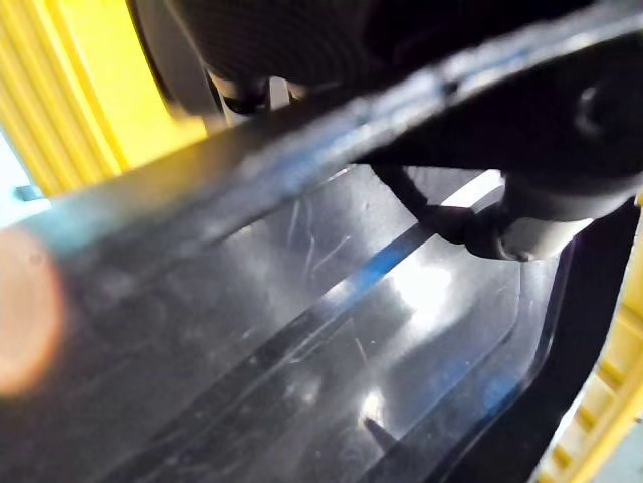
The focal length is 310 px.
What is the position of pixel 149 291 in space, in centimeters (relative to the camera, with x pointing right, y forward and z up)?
(-3.9, 6.8, -0.7)

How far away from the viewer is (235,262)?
0.245 ft

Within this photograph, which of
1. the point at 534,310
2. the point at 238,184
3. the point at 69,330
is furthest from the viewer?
the point at 534,310

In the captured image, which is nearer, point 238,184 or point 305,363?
point 238,184

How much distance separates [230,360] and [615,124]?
9.1 centimetres

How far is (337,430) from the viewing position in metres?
0.116

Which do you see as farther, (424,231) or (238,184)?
(424,231)

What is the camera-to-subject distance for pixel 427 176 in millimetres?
94

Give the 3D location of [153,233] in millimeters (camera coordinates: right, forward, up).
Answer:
(-46, 82, 7)

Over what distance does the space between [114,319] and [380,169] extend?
0.073m

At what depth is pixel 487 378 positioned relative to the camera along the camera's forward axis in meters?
0.170

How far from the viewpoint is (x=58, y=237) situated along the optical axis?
77 millimetres

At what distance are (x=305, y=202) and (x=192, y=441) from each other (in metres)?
0.072

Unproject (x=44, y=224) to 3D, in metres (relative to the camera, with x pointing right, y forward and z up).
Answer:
(-0.070, 0.077, 0.008)

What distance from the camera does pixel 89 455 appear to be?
80 mm

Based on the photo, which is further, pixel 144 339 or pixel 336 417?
pixel 336 417

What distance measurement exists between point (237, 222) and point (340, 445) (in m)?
0.115

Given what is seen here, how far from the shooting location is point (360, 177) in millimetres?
83

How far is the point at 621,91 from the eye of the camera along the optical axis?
0.124 ft

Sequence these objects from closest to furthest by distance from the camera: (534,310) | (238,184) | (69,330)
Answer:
(238,184) → (69,330) → (534,310)

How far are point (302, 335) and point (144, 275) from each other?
0.155 feet

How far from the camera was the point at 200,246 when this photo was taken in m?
0.067

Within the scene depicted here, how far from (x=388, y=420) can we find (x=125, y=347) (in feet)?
0.366
